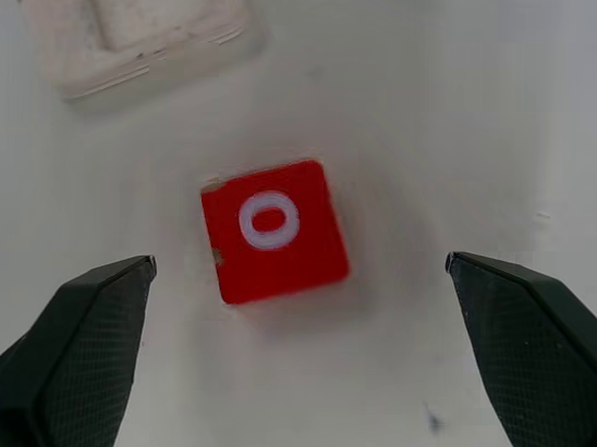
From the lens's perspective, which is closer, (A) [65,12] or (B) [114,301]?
(B) [114,301]

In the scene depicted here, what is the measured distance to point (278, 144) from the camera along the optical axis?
5.47 inches

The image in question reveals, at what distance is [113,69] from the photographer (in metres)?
0.134

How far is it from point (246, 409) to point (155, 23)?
122 millimetres

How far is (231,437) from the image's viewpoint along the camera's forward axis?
12.5cm

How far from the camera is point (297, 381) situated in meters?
0.127

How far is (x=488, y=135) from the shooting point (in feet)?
0.461

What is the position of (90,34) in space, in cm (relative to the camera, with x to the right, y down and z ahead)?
(-6.4, -5.9, 13.2)

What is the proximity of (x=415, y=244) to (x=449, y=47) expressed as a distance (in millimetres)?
67

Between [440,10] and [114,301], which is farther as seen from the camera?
[440,10]

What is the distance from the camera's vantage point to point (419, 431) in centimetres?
12.2

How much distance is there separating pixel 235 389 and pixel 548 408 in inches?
3.38

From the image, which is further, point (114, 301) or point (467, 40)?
point (467, 40)

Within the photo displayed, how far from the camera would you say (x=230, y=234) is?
0.371ft

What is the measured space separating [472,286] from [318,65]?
88 millimetres

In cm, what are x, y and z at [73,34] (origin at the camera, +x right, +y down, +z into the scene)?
(-7.0, -5.9, 13.2)

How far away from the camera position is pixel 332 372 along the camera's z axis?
0.414 feet

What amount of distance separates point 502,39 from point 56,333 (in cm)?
15.3

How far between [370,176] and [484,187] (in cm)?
3.6

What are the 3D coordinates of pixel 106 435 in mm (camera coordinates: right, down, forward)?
(-34, 37, 73)

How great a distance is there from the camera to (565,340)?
6.5 centimetres
